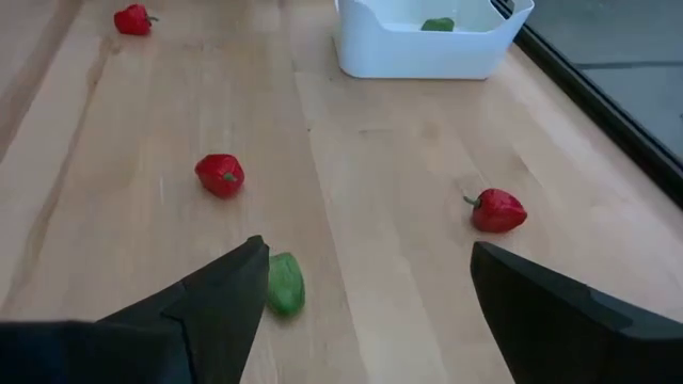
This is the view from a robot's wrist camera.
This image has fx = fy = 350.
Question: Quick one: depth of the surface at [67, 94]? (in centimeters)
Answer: Looks like 31.4 cm.

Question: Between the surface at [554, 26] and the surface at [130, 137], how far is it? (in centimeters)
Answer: 286.4 cm

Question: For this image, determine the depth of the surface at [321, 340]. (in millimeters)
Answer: Depth: 199 mm.

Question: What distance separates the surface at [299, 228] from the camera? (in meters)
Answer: Estimated at 0.246 m.

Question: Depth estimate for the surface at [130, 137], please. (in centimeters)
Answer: It's 28.7 cm away.

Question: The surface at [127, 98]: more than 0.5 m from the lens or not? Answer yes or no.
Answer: no

